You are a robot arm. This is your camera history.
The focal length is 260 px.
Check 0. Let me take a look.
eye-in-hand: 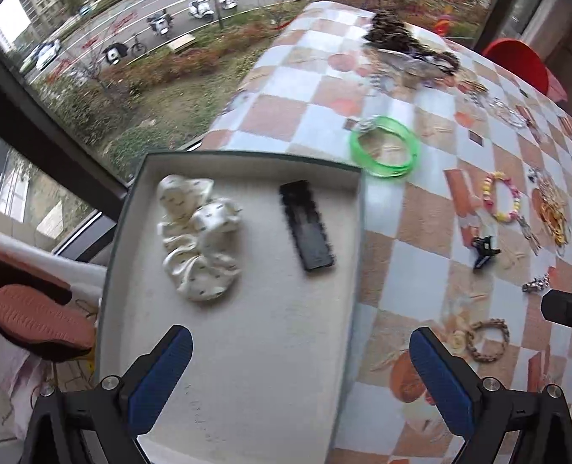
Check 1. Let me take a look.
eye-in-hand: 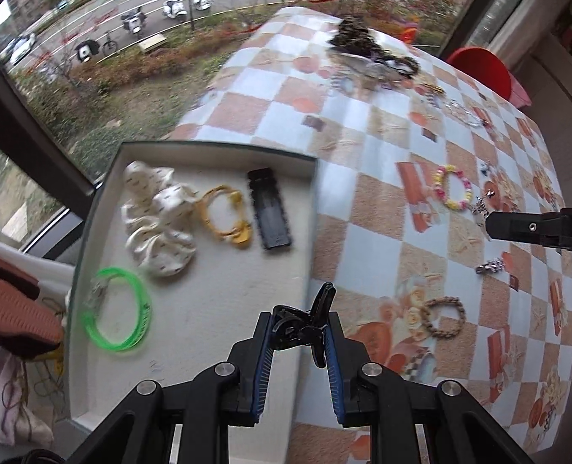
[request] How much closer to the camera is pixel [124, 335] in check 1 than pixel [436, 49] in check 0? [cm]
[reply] 15.3 centimetres.
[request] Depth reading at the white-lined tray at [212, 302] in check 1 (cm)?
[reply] 21.2 centimetres.
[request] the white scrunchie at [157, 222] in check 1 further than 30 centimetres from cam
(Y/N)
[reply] N.
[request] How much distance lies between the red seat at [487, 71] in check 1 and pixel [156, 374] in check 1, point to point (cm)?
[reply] 132.9 centimetres.
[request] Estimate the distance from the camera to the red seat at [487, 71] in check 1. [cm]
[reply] 67.6 centimetres.
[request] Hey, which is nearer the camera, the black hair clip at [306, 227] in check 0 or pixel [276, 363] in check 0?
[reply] Pixel [276, 363] in check 0.
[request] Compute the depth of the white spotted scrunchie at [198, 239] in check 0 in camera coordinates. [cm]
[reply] 19.8 centimetres.
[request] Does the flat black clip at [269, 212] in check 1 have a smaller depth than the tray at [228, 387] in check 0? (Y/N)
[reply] N.
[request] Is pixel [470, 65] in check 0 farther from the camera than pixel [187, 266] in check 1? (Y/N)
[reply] Y.
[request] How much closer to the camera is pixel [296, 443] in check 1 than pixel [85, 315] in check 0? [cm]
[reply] 39.0 centimetres.
